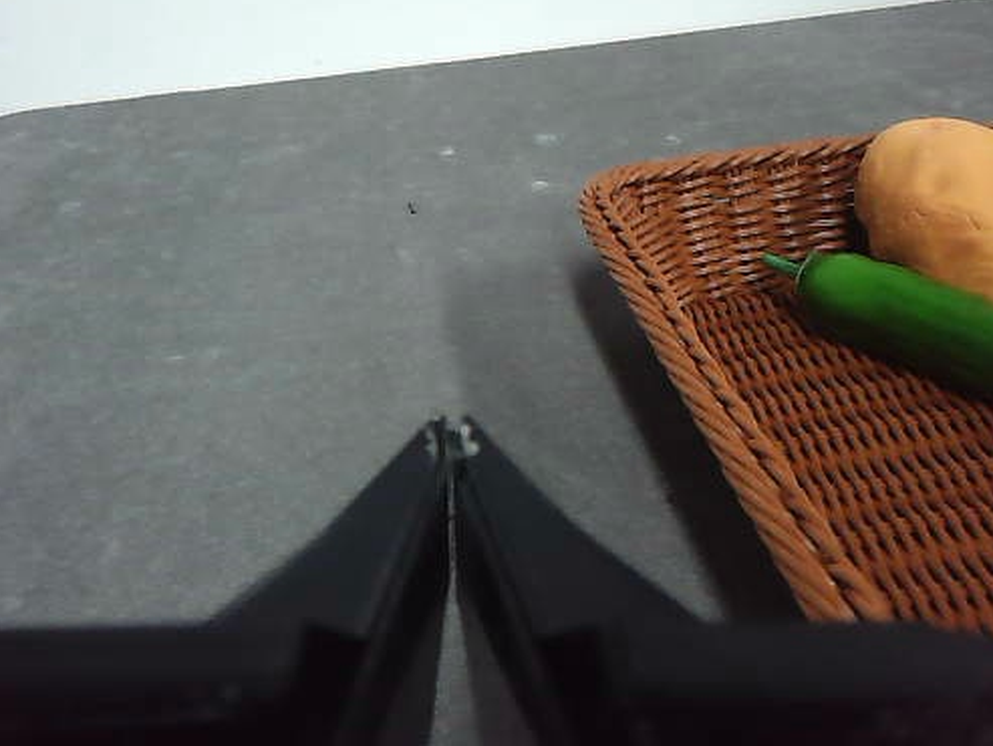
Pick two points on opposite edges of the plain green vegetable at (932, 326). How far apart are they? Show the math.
True size ≈ 3.2 cm
Opposite edges: (913, 368), (952, 286)
Apparent size = √((952 − 913)² + (368 − 286)²) = 91 px
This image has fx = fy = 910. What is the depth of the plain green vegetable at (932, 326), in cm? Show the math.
Distance from the camera = focal length × true size ÷ apparent size = 910 × 3.2 ÷ 91 = 32.0 cm
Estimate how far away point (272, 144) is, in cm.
64.5
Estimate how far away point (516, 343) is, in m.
0.397
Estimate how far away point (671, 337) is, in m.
0.279
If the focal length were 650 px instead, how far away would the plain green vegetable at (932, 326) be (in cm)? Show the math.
Distance from the camera = focal length × true size ÷ apparent size = 650 × 3.2 ÷ 91 = 22.9 cm
